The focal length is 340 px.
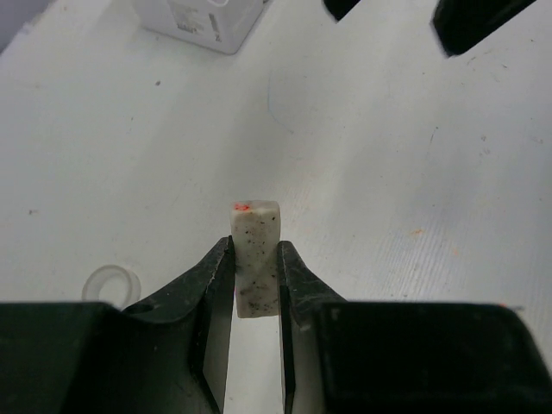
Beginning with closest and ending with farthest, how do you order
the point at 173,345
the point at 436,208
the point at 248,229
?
1. the point at 173,345
2. the point at 248,229
3. the point at 436,208

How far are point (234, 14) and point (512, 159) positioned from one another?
33.8cm

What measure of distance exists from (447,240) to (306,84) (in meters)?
0.229

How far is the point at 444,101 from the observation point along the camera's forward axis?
14.71 inches

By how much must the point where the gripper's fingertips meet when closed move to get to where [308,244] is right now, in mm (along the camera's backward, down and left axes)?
(-185, 17, -44)

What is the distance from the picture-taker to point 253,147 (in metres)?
0.375

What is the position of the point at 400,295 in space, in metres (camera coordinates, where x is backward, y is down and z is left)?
(-0.311, 0.079, -0.121)

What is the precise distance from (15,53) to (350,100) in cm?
45.0

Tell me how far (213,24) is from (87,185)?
0.230 m

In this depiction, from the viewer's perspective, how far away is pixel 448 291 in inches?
12.15

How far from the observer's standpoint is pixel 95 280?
13.38 inches

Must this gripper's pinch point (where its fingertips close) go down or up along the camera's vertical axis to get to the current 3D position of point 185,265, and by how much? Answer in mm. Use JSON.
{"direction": "down", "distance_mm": 38}

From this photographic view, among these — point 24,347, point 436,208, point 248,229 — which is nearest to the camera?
point 24,347

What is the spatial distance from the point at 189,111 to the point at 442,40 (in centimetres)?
34.1

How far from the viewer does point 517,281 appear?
30.6 cm

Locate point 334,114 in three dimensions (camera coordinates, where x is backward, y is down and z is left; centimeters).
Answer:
(-38.0, -10.8, -7.3)

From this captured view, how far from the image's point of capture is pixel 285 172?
362 mm

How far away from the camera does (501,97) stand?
36.9 centimetres

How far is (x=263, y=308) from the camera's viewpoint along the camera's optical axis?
6.03 inches

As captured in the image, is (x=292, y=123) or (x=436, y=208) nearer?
(x=436, y=208)

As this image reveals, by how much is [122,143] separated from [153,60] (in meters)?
0.121

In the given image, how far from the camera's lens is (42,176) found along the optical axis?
1.264ft

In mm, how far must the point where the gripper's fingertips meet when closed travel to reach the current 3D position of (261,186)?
213

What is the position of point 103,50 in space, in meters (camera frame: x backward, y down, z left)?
(-0.441, -0.210, 0.218)

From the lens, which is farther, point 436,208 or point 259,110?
point 259,110

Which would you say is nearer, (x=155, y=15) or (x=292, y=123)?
(x=292, y=123)

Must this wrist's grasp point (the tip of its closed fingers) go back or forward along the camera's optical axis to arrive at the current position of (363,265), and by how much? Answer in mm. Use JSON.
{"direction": "forward", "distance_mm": 174}
